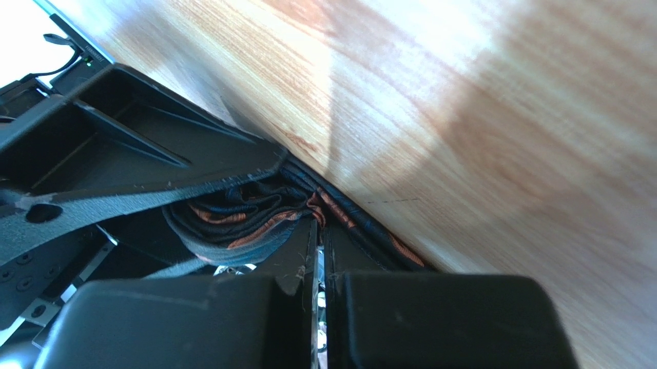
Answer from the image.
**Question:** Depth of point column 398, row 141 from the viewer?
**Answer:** 6.8 centimetres from the camera.

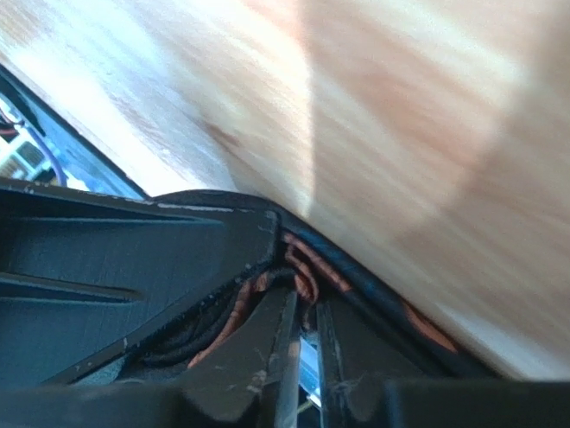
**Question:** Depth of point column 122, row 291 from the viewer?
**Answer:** 13.1 centimetres from the camera.

